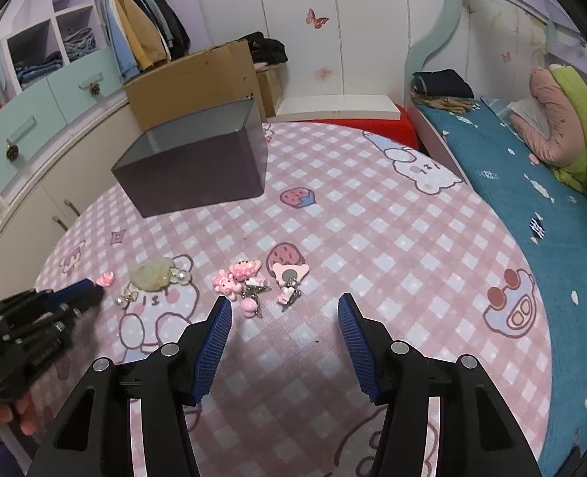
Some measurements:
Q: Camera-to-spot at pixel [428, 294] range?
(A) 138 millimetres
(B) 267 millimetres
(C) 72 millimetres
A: A
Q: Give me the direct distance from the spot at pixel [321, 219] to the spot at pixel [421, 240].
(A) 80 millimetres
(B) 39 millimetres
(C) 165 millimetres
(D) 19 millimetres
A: A
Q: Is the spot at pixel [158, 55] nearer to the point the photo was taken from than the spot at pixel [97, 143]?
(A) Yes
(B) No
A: B
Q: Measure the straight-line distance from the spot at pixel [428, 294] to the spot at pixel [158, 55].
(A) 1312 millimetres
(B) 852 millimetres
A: A
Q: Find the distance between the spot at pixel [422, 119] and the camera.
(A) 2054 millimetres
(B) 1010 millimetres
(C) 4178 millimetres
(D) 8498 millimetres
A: B
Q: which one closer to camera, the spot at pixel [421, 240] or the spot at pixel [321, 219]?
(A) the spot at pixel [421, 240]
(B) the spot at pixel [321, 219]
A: A
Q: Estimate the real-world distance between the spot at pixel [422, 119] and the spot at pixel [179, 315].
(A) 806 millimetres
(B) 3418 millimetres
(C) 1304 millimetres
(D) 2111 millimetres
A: C
